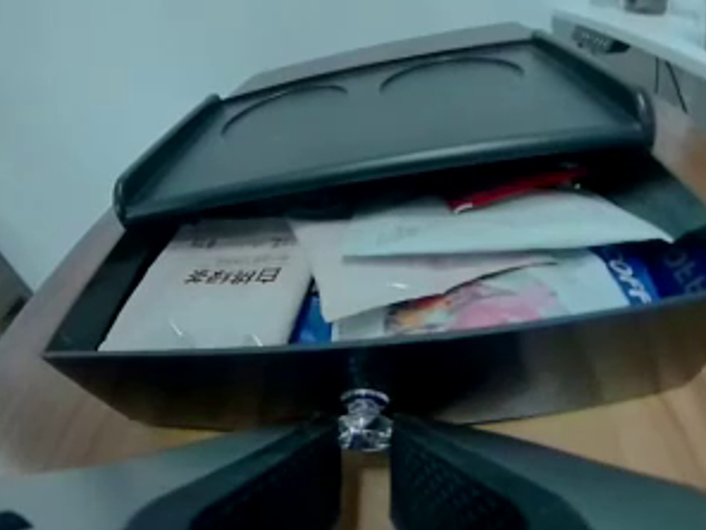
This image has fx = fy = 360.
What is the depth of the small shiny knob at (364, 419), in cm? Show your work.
Actual span ≈ 2.1 cm
Endpoints: (364, 387), (364, 452)
Span in pixels = 452 − 387 = 65 px
Distance = focal length × actual span ÷ span in pixels = 360 × 2.1 ÷ 65 = 11.6 cm
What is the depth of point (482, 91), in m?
0.169
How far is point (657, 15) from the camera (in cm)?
46.4
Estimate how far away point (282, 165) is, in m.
0.152
